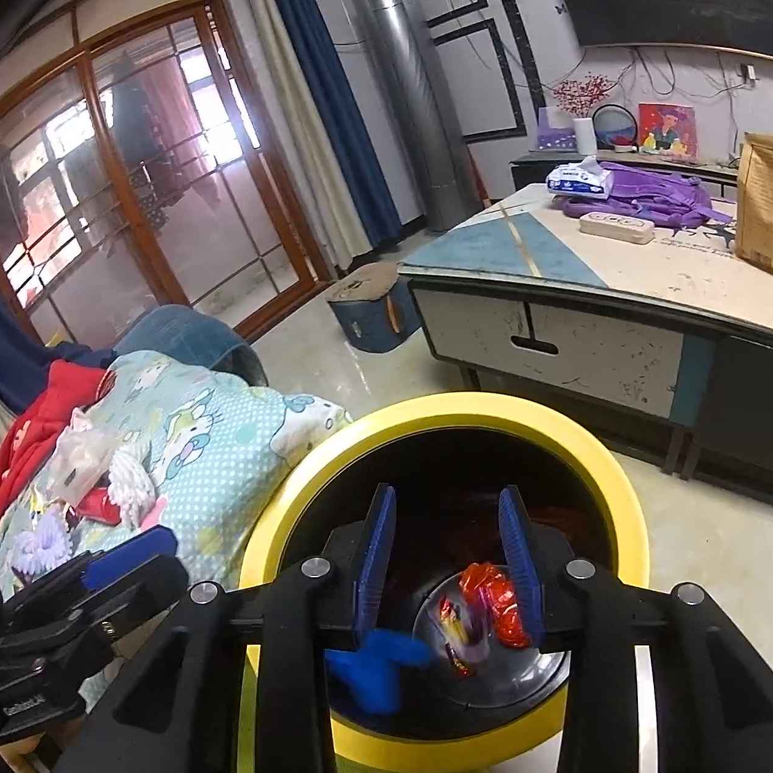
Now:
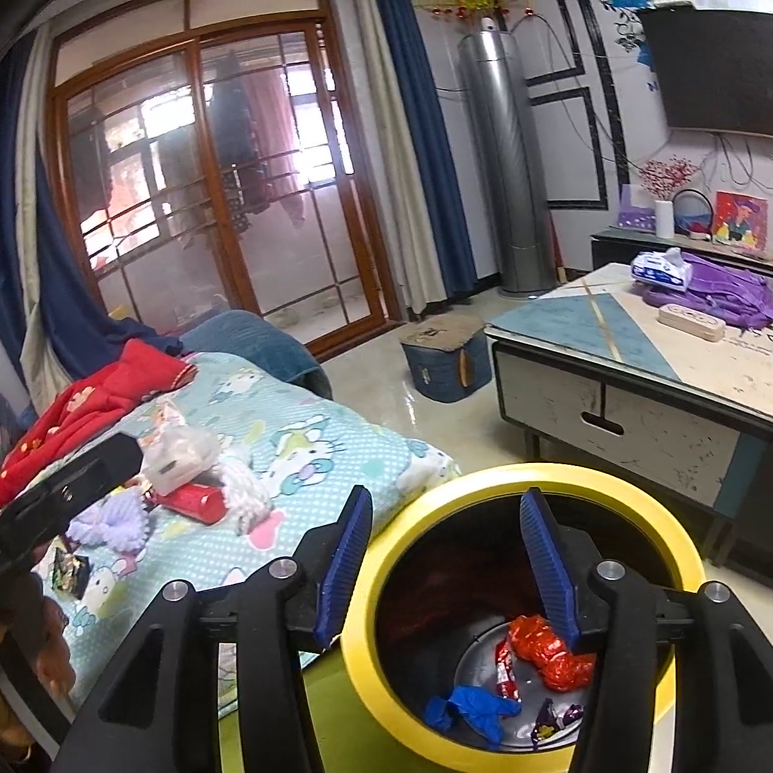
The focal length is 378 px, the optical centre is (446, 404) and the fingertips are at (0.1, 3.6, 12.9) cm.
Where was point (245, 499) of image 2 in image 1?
[126, 492]
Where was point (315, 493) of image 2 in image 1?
[191, 472]
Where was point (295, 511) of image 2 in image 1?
[175, 494]
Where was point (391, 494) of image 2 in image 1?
[266, 458]
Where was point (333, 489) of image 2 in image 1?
[206, 463]
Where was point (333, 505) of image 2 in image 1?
[207, 481]
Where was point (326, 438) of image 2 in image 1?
[208, 412]
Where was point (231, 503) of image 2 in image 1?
[116, 499]
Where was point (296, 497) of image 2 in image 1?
[176, 480]
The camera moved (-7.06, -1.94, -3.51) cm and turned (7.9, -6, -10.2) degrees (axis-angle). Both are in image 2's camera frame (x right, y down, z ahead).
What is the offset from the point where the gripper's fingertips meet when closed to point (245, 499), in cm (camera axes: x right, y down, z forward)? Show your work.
In image 1: (126, 492)
Lens distortion: too large to triangulate
Depth by eye ≈ 24.3 cm
Right of the camera ≈ -14.8 cm
Down from the camera ≈ 7.0 cm
From the fingertips = (right, down, depth) - fingertips = (-14.8, 7.0, 24.3) - (0.1, 3.6, 12.9) = (-14.9, 3.4, 11.4) cm
Between the fingers? no
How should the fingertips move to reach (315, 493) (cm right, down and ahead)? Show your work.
In image 1: (191, 472)
Lens distortion: too large to triangulate
Depth by eye ≈ 27.7 cm
Right of the camera ≈ -10.2 cm
Down from the camera ≈ 7.0 cm
From the fingertips = (right, down, depth) - fingertips = (-10.2, 7.0, 27.7) - (0.1, 3.6, 12.9) = (-10.3, 3.4, 14.8) cm
Between the fingers? no
